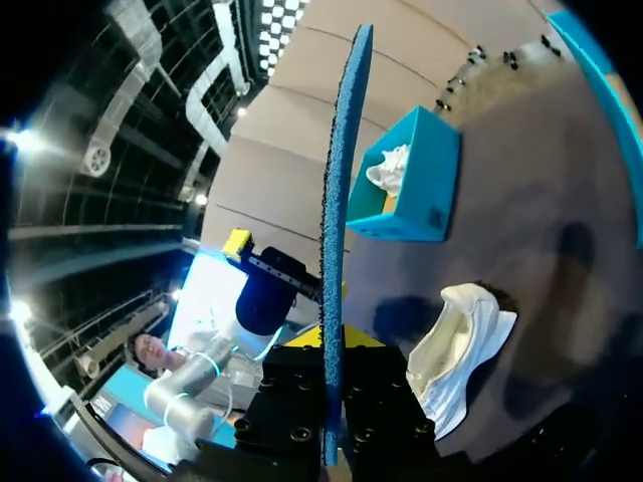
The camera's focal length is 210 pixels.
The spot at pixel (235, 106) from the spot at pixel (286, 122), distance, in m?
4.959m

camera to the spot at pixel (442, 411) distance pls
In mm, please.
197mm

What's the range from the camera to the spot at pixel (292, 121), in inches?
67.6in

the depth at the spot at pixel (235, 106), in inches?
187.0in

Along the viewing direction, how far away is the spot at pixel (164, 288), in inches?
185.8in

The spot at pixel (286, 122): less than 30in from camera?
no

